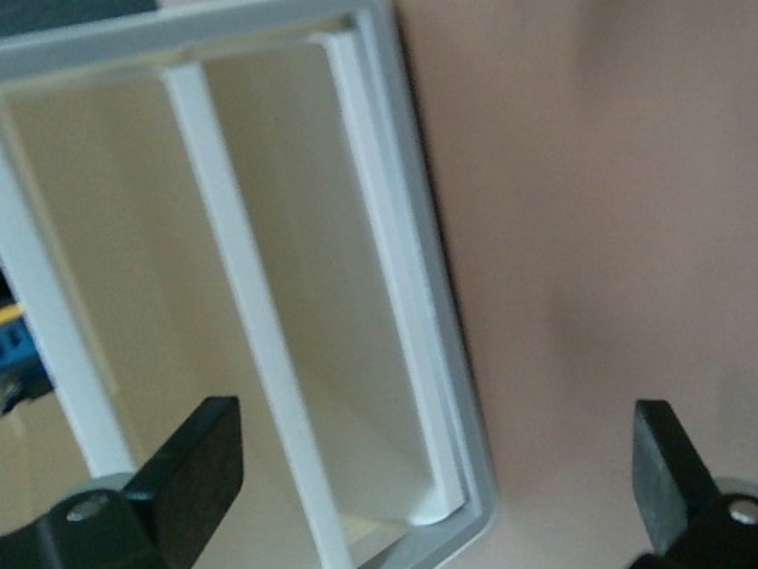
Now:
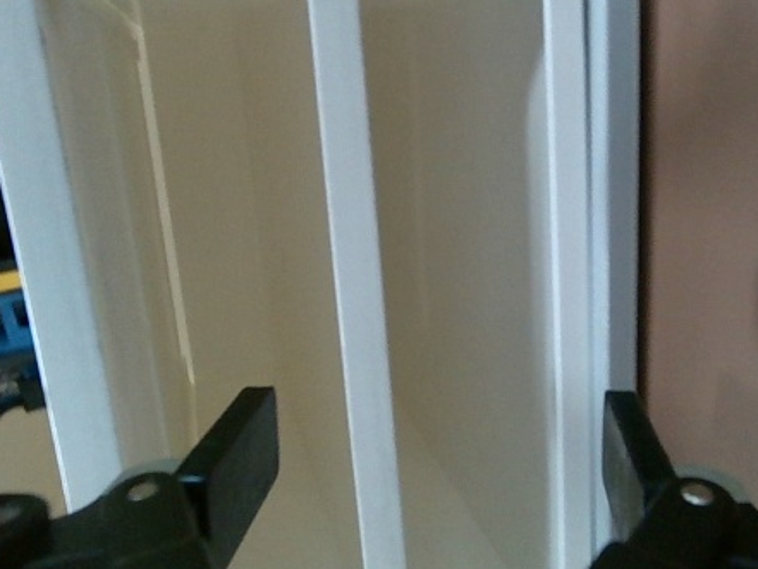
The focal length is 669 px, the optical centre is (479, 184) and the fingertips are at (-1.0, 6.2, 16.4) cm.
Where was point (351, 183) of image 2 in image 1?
[226, 206]
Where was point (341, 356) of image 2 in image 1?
[250, 343]
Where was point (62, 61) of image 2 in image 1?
[17, 168]
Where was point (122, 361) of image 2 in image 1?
[102, 368]
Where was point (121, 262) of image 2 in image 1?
[79, 298]
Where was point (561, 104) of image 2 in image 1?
[362, 126]
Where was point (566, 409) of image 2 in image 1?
[407, 317]
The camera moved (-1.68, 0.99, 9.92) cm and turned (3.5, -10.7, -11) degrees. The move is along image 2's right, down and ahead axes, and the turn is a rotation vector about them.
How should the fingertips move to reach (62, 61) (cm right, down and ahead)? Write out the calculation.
In image 1: (17, 168)
Lens distortion: small
Without the rotation = (17, 168) rotated by (-3.5, 10.7, 11) degrees = (189, 141)
Disparity in x = 189 - 62 = 127 px
Pixels from centre = 189 - 479 = -290 px
Depth = (focal length × move right - pixels from centre × move ahead) / disparity = (669 × (-1.68) - (-290) × 9.92) / 127 = (-1123.92 - (-2876.8)) / 127 = 1752.88 / 127 = 13.8 cm
Right of the camera = (x - centre x) × depth / focal length = (62 - 479) × 13.8 / 669 = -8.6 cm
Down from the camera = (y - centre y) × depth / focal length = (61 - 184) × 13.8 / 669 = -2.5 cm
From the fingertips = (right, down, depth) - fingertips = (-8.6, -2.5, 13.8) - (-1.0, 6.2, 16.4) = (-7.6, -8.7, -2.6) cm
If I closed now, would that point be between the fingertips? no
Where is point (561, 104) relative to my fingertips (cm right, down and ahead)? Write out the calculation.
In image 1: (362, 126)
Lens distortion: small
Without the rotation = (362, 126) rotated by (-3.5, 10.7, 11) degrees = (497, 158)
Disparity in x = 497 - 561 = -64 px
Pixels from centre = 497 - 479 = 18 px
Depth = (focal length × move right - pixels from centre × move ahead) / disparity = (669 × (-1.68) - 18 × 9.92) / (-64) = (-1123.92 - 178.56) / (-64) = -1302.48 / (-64) = 20.4 cm
Right of the camera = (x - centre x) × depth / focal length = (561 - 479) × 20.4 / 669 = 2.5 cm
Down from the camera = (y - centre y) × depth / focal length = (104 - 184) × 20.4 / 669 = -2.4 cm
From the fingertips = (right, down, depth) - fingertips = (2.5, -2.4, 20.4) - (-1.0, 6.2, 16.4) = (3.5, -8.6, 4.0) cm
If I closed now, would that point be between the fingertips? no
